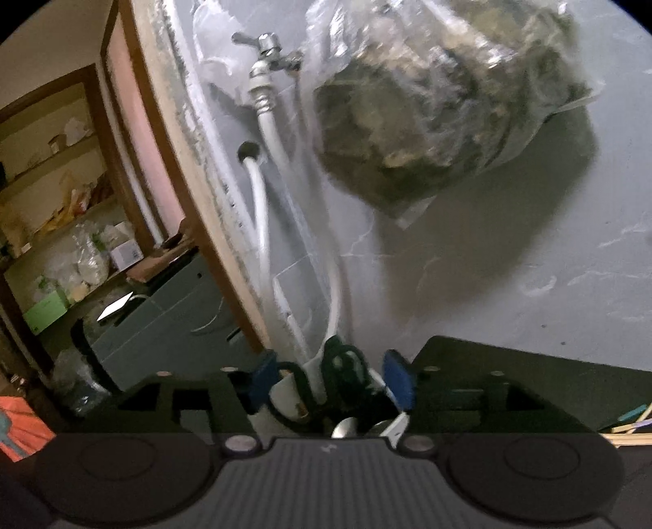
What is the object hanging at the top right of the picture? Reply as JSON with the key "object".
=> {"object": "clear plastic bag with dark contents"}
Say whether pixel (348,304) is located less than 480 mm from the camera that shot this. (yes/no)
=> No
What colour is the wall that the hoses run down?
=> Grey
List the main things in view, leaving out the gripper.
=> Tap, white hoses, plastic bag, doorway, shelves with assorted items
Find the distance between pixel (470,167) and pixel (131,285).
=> 1001 mm
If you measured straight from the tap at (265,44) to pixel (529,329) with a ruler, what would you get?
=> 528 mm
